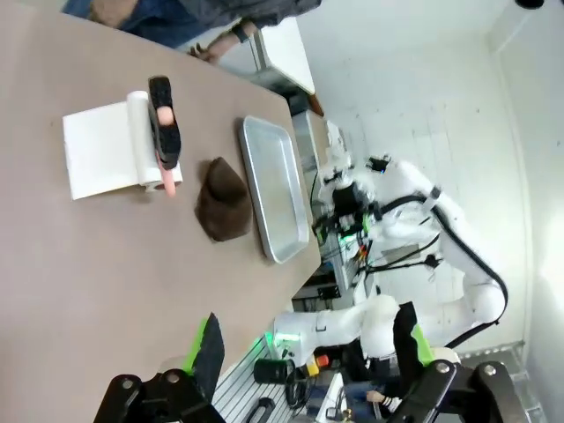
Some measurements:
### Measure how far the cloth located at <222, 200> and the tray located at <276, 189> are from each other.
31.4 cm

### Any idea how wide the cloth located at <222, 200> is?
9.7 cm

### Need to know the nearer one: the tray located at <276, 189> or the cloth located at <222, 200>.
The cloth

